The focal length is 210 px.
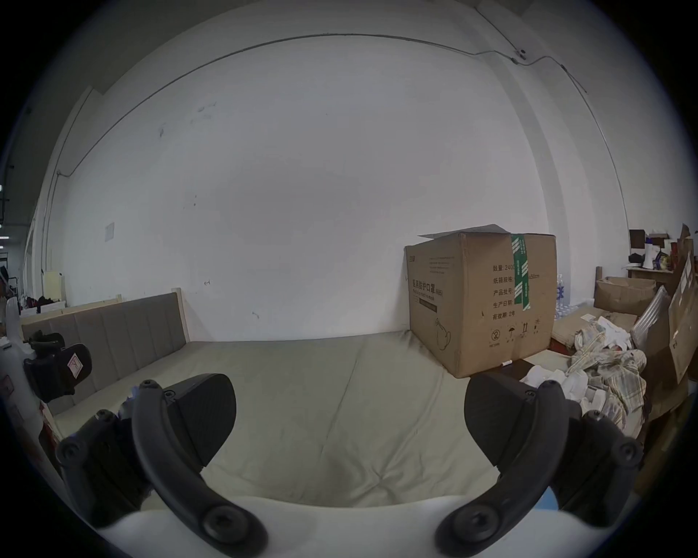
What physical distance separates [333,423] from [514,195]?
1.79 metres

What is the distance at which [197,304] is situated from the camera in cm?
115.3

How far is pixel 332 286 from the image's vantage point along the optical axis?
1.19 m

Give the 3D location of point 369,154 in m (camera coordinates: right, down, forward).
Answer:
(0.126, -0.778, 1.130)

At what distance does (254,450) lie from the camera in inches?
13.68

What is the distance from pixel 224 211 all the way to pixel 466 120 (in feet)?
6.16

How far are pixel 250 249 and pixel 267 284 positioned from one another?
23.8cm

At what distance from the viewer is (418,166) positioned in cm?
114.0

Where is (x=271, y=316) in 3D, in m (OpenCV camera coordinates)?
(-0.466, 0.223, 1.181)

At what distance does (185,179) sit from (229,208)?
0.54 meters

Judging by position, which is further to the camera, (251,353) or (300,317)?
(300,317)

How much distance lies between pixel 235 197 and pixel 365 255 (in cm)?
90.6

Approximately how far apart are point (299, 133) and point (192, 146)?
35.27 inches

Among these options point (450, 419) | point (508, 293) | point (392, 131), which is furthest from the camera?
point (392, 131)

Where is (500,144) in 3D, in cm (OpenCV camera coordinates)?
(121.5, -108.3, 111.6)

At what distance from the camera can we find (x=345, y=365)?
818mm

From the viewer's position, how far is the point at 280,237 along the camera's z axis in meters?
1.16

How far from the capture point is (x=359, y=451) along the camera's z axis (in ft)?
1.18

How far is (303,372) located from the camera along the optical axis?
0.77 meters

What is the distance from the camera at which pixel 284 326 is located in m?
1.19

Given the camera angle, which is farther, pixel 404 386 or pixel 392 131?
pixel 392 131

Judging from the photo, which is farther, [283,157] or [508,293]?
[283,157]

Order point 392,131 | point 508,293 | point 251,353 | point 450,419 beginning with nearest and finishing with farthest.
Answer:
point 450,419, point 508,293, point 251,353, point 392,131
